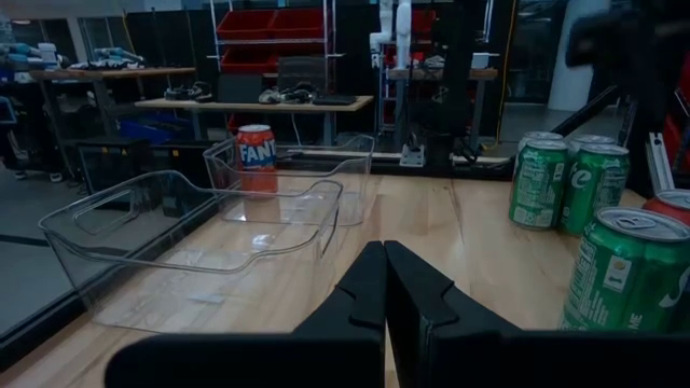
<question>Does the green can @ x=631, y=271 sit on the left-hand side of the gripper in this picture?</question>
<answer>no</answer>
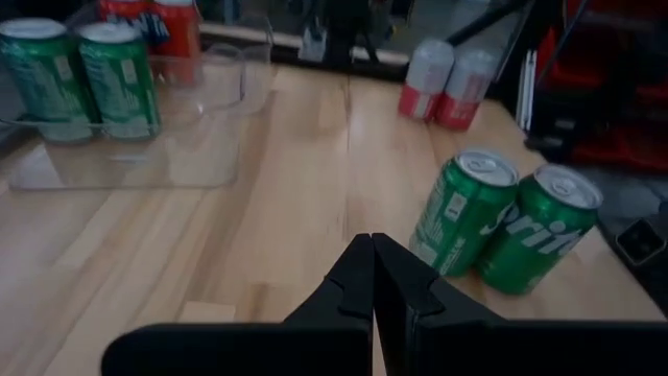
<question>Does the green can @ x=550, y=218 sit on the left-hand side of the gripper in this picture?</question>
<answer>no</answer>
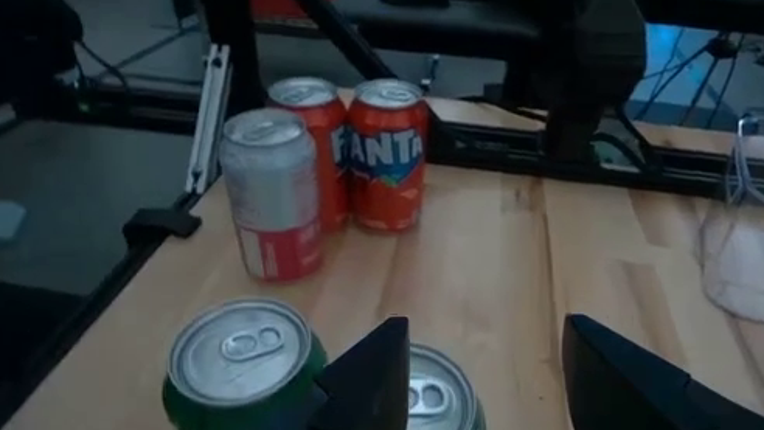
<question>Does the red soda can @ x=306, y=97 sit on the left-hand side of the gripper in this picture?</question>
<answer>yes</answer>
